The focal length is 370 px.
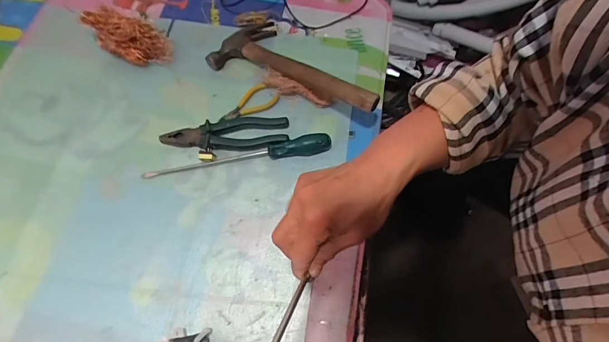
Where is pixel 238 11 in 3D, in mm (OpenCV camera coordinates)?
(-118, -285, 659)

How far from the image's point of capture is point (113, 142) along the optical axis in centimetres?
56.6

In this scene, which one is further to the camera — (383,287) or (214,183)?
(383,287)

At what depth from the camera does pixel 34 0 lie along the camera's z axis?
2.145 feet

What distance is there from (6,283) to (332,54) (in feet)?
1.949

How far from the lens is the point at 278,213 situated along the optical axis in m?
0.536

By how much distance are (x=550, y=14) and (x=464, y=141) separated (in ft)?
0.378

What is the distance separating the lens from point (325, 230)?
30.8cm

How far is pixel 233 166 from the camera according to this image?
558 millimetres

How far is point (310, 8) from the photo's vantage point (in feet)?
2.186

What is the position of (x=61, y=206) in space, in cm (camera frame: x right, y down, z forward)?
(-34.9, 5.2, 53.1)

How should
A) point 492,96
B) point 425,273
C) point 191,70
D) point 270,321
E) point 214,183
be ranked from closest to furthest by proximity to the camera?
point 492,96, point 270,321, point 214,183, point 191,70, point 425,273

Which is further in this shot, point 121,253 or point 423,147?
point 121,253

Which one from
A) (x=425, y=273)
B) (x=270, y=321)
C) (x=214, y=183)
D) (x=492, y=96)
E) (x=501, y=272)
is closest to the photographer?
(x=492, y=96)

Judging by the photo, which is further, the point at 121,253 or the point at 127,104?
the point at 127,104

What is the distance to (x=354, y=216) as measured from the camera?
1.008 feet

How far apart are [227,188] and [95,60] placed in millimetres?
312

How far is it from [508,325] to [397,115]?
0.551m

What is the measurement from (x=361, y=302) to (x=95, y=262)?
0.365 meters

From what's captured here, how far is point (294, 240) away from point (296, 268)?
0.024 m

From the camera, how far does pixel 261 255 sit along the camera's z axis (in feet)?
1.664

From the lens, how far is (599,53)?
9.13 inches

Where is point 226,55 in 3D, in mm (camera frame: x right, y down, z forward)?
(-126, -187, 596)
